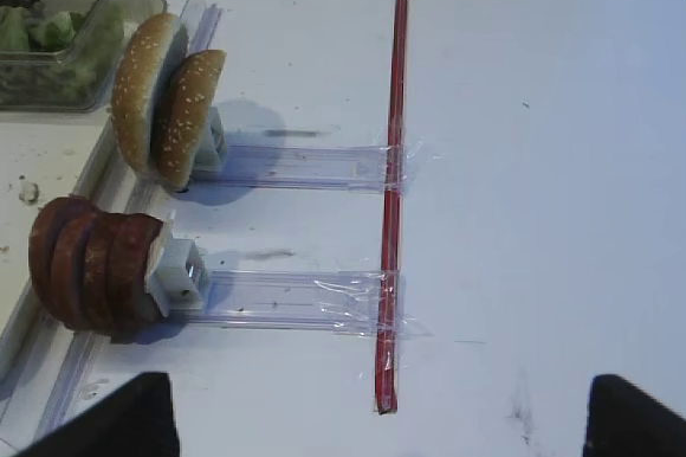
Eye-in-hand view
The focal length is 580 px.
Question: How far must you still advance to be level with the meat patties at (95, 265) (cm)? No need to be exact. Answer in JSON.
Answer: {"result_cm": 16}

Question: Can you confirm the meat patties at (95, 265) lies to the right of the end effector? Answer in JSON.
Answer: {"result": false}

